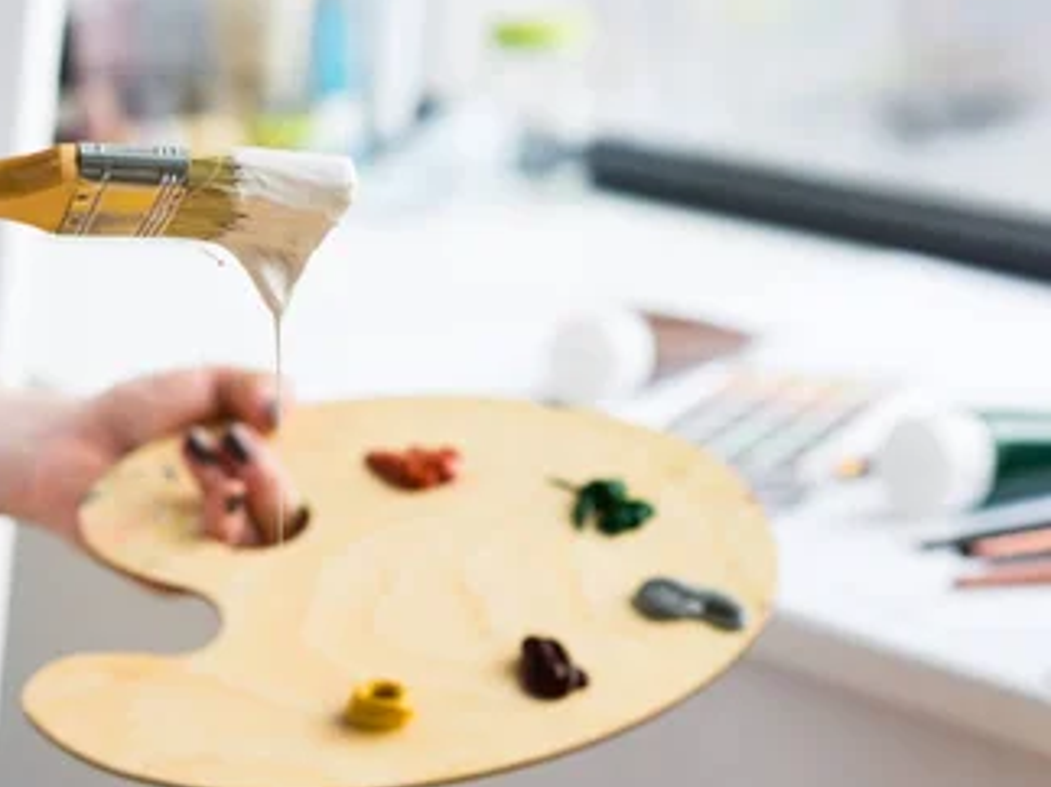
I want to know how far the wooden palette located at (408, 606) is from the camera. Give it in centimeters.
127.1
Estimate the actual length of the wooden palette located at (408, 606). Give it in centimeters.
26.2
